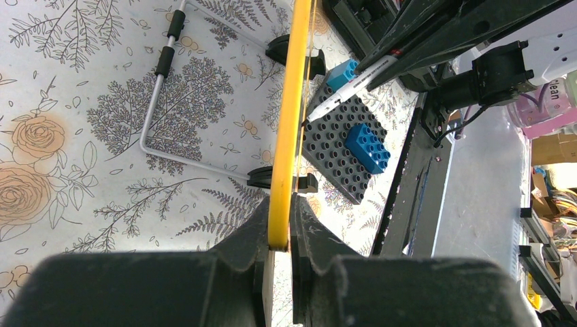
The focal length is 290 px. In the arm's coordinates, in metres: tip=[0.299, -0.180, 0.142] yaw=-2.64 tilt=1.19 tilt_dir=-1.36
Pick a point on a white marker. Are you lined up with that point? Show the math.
White marker: pixel (359, 82)
Where the gripper would land if lowered vertically: (198, 215)
Gap right in the picture ≈ 0.067 m
Gap up in the picture ≈ 0.091 m
Picture right, in the arm's axes = (cos(yaw), sin(yaw)) = (cos(-2.64), sin(-2.64)) = (-0.877, -0.481)
Picture up, in the arm's axes = (-sin(yaw), cos(yaw)) = (0.481, -0.877)
Move = gap right * picture right + gap up * picture up = 0.067 * (-0.877, -0.481) + 0.091 * (0.481, -0.877) = (-0.015, -0.112) m
Goal = tip + move = (0.299, -0.180) + (-0.015, -0.112) = (0.284, -0.292) m
Length of the move = sqrt((-0.015)^2 + (-0.112)^2) = 0.113 m
Lined up (within 0.02 m)? 0.113 >= 0.02, so no
